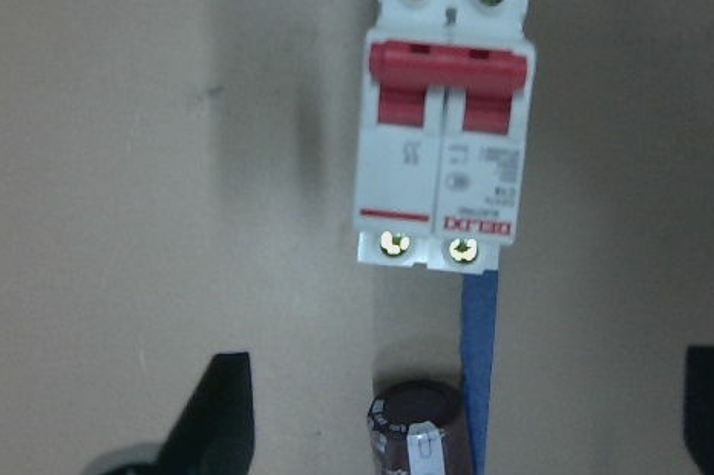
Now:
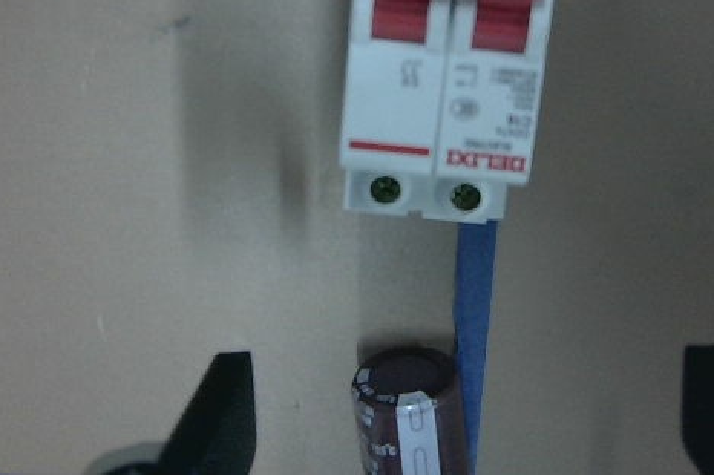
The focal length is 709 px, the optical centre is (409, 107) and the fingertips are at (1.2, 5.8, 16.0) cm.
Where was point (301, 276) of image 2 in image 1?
[321, 315]
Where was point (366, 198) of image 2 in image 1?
[377, 252]
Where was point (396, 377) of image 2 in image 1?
[407, 408]
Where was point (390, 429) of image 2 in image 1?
[401, 456]
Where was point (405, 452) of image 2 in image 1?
out of view
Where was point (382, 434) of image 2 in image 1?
[394, 460]
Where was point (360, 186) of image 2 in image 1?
[371, 244]
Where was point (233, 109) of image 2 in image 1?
[261, 166]
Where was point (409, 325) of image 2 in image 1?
[420, 360]
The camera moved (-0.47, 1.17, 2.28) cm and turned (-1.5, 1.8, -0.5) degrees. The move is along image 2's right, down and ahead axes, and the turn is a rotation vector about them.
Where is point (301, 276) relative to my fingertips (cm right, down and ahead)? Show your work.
Match in image 1: (321, 315)
Lens distortion: small
Corrected for the turn = (321, 315) rotated by (1.5, -1.8, 0.5) degrees = (297, 295)
Shift in y = 295 - 276 = 19 px
Pixels from centre = 295 - 107 = 188 px
Depth = (focal length * move down - pixels from centre * move ahead) / shift = (709 * 1.17 - 188 * 2.28) / 19 = (829.53 - 428.64) / 19 = 400.89 / 19 = 21.1 cm
Right of the camera = (x - centre x) * depth / focal length = (301 - 409) * 21.1 / 709 = -3.2 cm
Down from the camera = (y - centre y) * depth / focal length = (276 - 107) * 21.1 / 709 = 5.0 cm
Offset = (right, down, depth) - fingertips = (-3.2, 5.0, 21.1) - (1.2, 5.8, 16.0) = (-4.4, -0.8, 5.1) cm
Between the fingers? no
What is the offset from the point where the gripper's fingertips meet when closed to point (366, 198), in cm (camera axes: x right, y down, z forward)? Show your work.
Match in image 1: (377, 252)
Lens distortion: small
Corrected for the turn = (377, 252) rotated by (1.5, -1.8, 0.5) degrees = (354, 233)
Shift in y = 233 - 198 = 35 px
Pixels from centre = 233 - 107 = 126 px
Depth = (focal length * move down - pixels from centre * move ahead) / shift = (709 * 1.17 - 126 * 2.28) / 35 = (829.53 - 287.28) / 35 = 542.25 / 35 = 15.5 cm
Right of the camera = (x - centre x) * depth / focal length = (366 - 409) * 15.5 / 709 = -0.9 cm
Down from the camera = (y - centre y) * depth / focal length = (198 - 107) * 15.5 / 709 = 2.0 cm
Offset = (right, down, depth) - fingertips = (-0.9, 2.0, 15.5) - (1.2, 5.8, 16.0) = (-2.1, -3.8, -0.5) cm
Between the fingers? no
